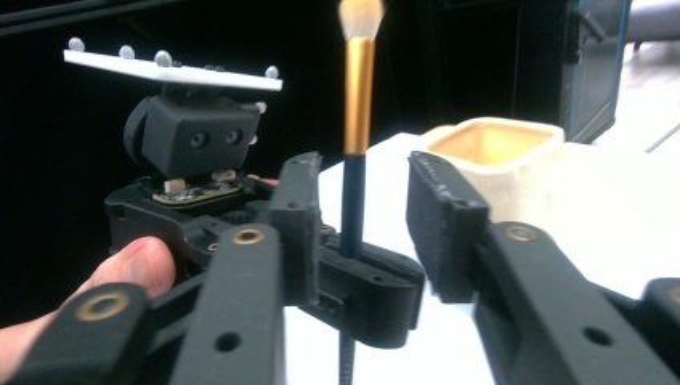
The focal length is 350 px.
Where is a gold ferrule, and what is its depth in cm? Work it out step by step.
Pixel: (360, 52)
Edges: (356, 153), (361, 39)
Apparent span = √((361 - 356)² + (153 - 39)²) = 114 px
True span ≈ 2.9 cm
Distance = focal length × true span / apparent span = 350 × 2.9 / 114 = 8.9 cm
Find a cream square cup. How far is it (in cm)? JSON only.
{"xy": [504, 151], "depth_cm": 29.2}
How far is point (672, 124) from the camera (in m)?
1.844
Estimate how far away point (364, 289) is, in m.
0.108
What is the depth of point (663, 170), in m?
0.388
